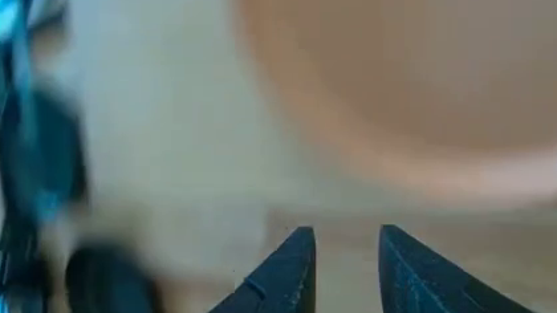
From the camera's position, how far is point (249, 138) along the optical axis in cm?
42.7

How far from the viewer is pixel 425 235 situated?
33.1cm

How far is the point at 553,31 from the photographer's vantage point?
0.268m

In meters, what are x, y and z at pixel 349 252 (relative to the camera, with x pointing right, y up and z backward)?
(0.063, -0.085, -0.373)

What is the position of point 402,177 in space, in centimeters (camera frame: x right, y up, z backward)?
(10.0, -1.7, -33.8)

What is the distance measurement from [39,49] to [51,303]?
40.0 cm

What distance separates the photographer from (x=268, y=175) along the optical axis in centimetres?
41.8

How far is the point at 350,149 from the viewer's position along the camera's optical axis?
14.28 inches

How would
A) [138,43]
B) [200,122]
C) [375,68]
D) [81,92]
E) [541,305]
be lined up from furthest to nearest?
1. [81,92]
2. [138,43]
3. [200,122]
4. [375,68]
5. [541,305]

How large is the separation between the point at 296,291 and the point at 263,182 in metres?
0.355

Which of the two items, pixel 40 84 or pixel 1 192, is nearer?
pixel 40 84

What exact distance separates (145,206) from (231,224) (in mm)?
142

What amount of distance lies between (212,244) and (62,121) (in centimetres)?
29.8

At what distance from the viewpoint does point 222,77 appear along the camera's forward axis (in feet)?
1.450

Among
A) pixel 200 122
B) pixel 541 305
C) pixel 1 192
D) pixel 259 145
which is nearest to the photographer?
pixel 541 305

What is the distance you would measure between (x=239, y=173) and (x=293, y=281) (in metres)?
0.371

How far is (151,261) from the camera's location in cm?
54.2

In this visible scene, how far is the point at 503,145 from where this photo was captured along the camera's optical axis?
0.292 meters

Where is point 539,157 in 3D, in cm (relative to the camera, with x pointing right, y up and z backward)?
(17.7, 0.0, -27.9)

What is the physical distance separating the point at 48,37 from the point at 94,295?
0.369 metres

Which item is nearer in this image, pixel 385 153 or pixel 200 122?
pixel 385 153

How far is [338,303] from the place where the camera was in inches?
15.15
